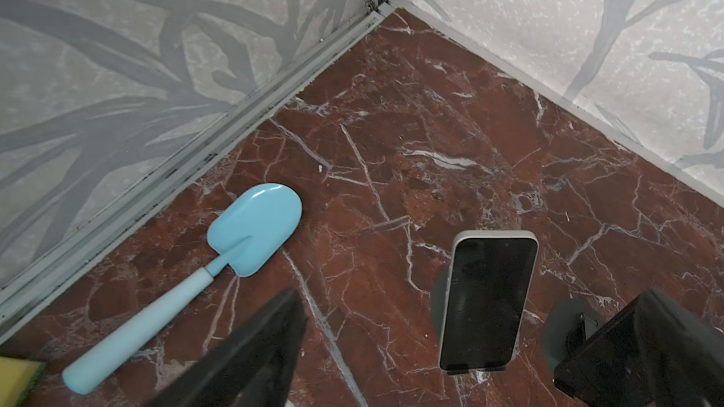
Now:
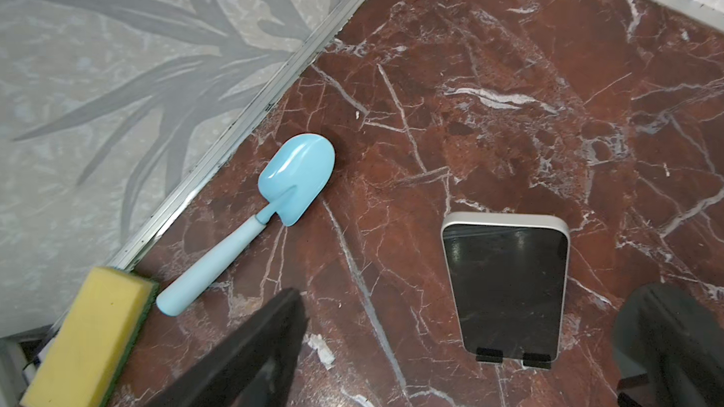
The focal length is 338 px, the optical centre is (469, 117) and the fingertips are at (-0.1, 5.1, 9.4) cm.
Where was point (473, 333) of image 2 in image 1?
[453, 349]
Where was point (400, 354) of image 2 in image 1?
[368, 392]
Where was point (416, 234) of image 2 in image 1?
[381, 276]
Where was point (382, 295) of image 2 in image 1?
[349, 337]
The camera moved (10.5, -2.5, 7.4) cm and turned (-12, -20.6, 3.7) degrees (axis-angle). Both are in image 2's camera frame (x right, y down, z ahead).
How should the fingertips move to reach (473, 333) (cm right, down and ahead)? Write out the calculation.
Same point in image 1: (453, 349)
Lens distortion: small
Corrected for the turn = (453, 349) rotated by (12, 20.6, -3.7) degrees = (586, 262)
Parallax in x = 586 - 473 = 113 px
Pixels from centre = 586 - 469 = 117 px
Depth = (focal length * move right - pixels from centre * move ahead) / parallax = (338 * 10.5 - 117 * 7.4) / 113 = (3549 - 865.8) / 113 = 2683.2 / 113 = 23.7 cm
Right of the camera ≈ 0.3 cm
Down from the camera ≈ 14.2 cm
From the fingertips = (right, down, depth) - fingertips = (0.3, 14.2, 23.7) - (-0.1, 5.1, 9.4) = (0.4, 9.1, 14.3) cm
Between the fingers? no
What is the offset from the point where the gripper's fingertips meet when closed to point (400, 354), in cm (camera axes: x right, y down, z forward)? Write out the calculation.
Same point in image 1: (368, 392)
Lens distortion: small
Corrected for the turn = (368, 392) rotated by (12, 20.6, -3.7) degrees = (510, 286)
Parallax in x = 510 - 400 = 110 px
Pixels from centre = 510 - 469 = 41 px
Depth = (focal length * move right - pixels from centre * move ahead) / parallax = (338 * 10.5 - 41 * 7.4) / 110 = (3549 - 303.4) / 110 = 3245.6 / 110 = 29.5 cm
Right of the camera ≈ -6.0 cm
Down from the camera ≈ 19.5 cm
From the fingertips = (right, down, depth) - fingertips = (-6.0, 19.5, 29.5) - (-0.1, 5.1, 9.4) = (-5.9, 14.4, 20.1) cm
Between the fingers? no
